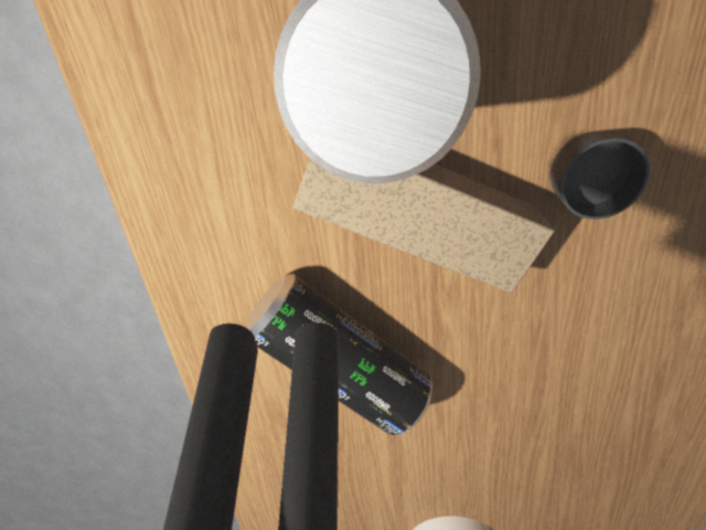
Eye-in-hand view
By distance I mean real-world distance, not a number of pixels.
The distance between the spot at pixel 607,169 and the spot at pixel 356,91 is 19.3 centimeters.
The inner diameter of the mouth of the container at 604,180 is 4.4 centimeters.
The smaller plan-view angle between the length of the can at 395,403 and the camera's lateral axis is 41°.
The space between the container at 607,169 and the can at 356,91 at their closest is 8.5 centimeters.
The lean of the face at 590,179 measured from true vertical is 90°.
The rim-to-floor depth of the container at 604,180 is 1.7 centimeters.
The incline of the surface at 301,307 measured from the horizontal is 60°.
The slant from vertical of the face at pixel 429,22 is 90°.
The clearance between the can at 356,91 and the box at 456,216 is 0.9 centimeters.
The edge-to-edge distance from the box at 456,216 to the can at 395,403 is 5.3 centimeters.
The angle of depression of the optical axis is 61°.
